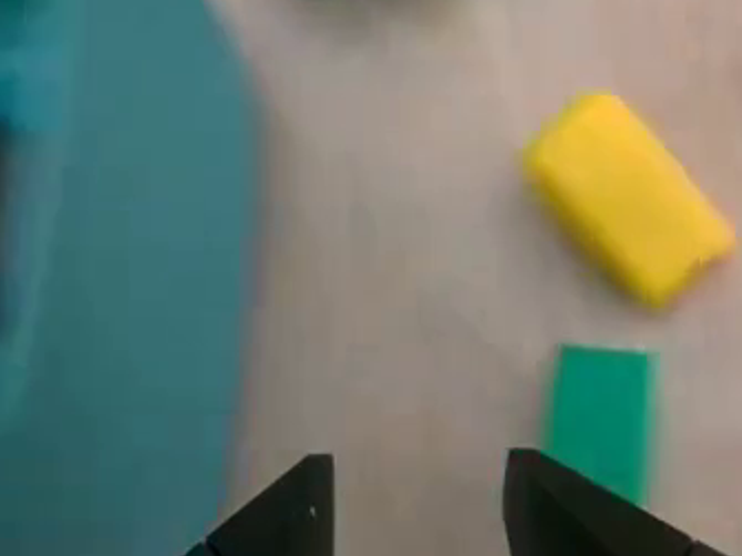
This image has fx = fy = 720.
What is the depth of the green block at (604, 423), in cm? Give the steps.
Physical size ≈ 1.8 cm
Edges: (546, 418), (649, 428)
Size in the image = sqrt((649 - 546)^2 + (428 - 418)^2) = 103 px
Distance from the camera = focal length * physical size / size in the image = 720 * 1.8 / 103 = 12.6 cm
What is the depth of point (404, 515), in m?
0.144
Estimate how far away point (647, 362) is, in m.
0.128
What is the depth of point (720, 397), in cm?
12.9
